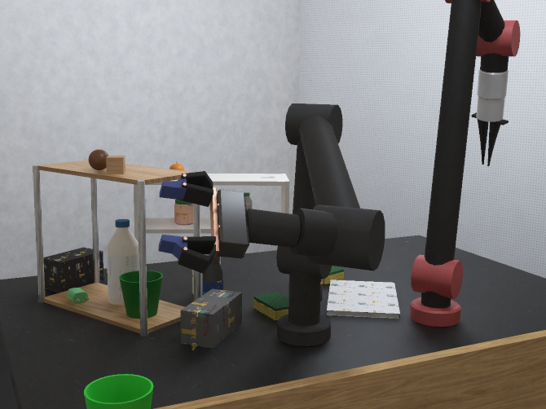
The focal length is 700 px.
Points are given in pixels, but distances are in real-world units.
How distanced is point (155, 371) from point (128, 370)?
0.05 metres

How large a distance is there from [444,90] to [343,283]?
1.739ft

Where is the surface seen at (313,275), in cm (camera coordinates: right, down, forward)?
(7.5, 13.3, 129.7)

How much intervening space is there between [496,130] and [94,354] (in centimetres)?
101.9

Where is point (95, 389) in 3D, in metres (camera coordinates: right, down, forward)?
(-0.238, 0.248, 0.944)

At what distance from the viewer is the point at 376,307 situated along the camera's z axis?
4.924 feet

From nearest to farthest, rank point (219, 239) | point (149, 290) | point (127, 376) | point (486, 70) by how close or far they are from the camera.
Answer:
1. point (219, 239)
2. point (127, 376)
3. point (149, 290)
4. point (486, 70)

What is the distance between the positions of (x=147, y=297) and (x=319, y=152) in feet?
1.71

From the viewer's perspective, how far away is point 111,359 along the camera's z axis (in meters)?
1.25

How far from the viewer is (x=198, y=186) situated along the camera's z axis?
0.88 m

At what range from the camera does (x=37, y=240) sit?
1.52 meters

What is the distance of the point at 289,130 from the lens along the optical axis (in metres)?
1.29

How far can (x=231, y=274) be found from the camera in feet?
5.85

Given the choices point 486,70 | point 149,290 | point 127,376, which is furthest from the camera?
point 486,70

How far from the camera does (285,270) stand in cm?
131.6

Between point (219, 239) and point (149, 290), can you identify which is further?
point (149, 290)

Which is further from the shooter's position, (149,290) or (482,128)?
(482,128)

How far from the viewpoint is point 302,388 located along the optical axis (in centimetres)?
87.3

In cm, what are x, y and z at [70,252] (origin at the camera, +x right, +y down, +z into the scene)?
(-48.6, 11.7, 168.6)

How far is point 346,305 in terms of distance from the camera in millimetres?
1515

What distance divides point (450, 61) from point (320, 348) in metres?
0.63

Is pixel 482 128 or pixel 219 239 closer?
pixel 219 239

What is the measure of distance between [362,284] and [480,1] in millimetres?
694
